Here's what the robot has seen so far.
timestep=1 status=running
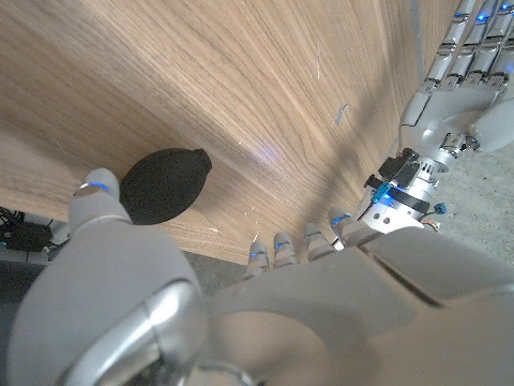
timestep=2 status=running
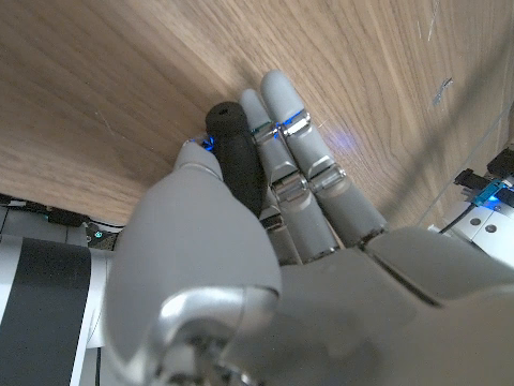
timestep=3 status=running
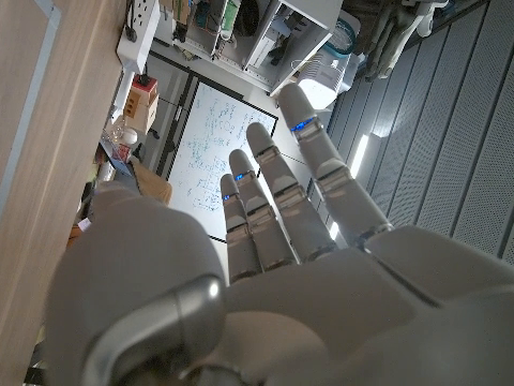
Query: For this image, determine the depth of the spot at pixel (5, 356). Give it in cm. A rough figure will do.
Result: 38
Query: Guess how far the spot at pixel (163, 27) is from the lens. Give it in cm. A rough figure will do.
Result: 194
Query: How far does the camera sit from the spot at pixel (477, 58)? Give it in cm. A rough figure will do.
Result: 159
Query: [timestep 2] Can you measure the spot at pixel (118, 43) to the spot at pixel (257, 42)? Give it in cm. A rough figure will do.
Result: 8
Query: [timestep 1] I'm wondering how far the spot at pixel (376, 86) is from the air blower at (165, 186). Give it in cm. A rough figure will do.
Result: 42
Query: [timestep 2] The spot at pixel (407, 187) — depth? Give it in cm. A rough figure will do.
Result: 41
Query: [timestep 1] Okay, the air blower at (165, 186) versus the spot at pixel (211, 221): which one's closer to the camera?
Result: air blower at (165, 186)
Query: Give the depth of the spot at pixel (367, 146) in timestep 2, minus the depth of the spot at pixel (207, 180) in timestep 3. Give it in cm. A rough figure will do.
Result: -186
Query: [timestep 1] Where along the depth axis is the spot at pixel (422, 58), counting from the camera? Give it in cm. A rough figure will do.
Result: 54
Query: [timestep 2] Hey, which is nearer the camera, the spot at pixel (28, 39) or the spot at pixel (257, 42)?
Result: spot at pixel (28, 39)
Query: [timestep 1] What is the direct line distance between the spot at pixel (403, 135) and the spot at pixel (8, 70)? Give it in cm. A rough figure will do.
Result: 42
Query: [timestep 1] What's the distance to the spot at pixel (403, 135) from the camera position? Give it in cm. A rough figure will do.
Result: 37
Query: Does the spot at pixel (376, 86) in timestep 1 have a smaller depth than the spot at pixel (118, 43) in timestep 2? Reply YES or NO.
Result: NO
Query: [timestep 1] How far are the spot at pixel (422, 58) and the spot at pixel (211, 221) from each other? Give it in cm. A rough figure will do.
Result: 55
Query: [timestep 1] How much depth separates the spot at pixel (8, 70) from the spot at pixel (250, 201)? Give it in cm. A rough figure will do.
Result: 20
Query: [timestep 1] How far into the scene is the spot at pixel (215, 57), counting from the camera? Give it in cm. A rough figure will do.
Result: 22
